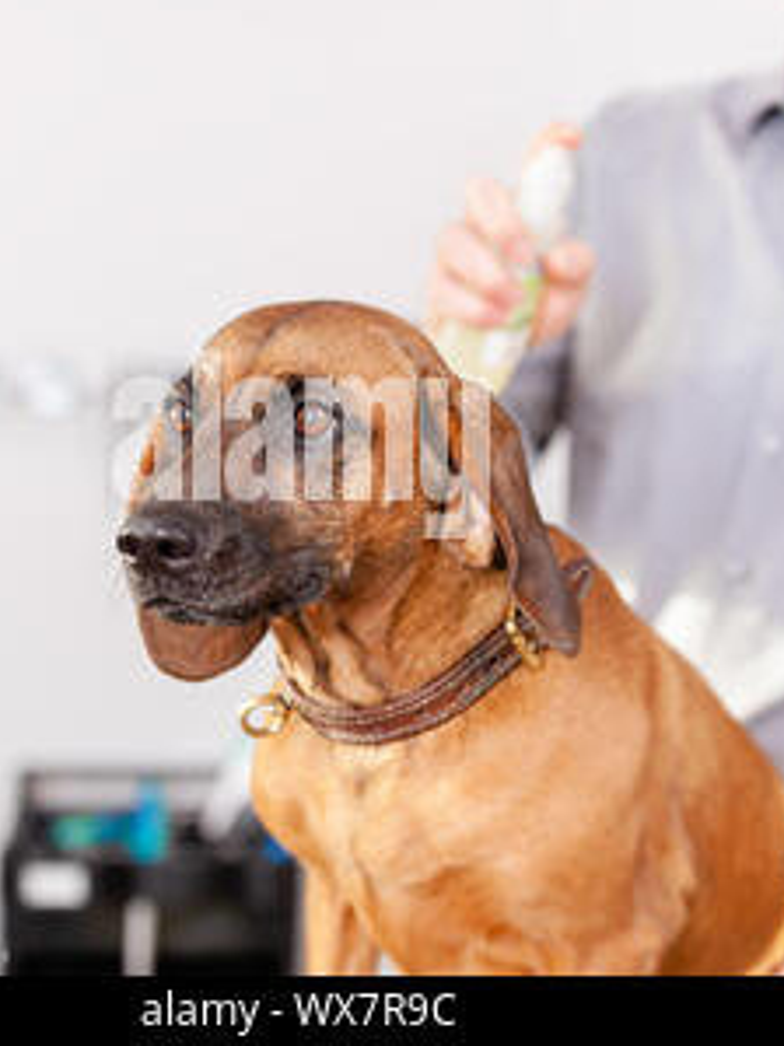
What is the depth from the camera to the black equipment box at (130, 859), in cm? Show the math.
Edges: (0, 874), (298, 874)
Real span parallel to the image plane ≈ 29.8 cm
Apparent span = 298 − 0 = 298 px
Focal length ≈ 1710 px
Depth = focal length × real span ÷ apparent span = 1710 × 29.8 ÷ 298 = 171.0 cm
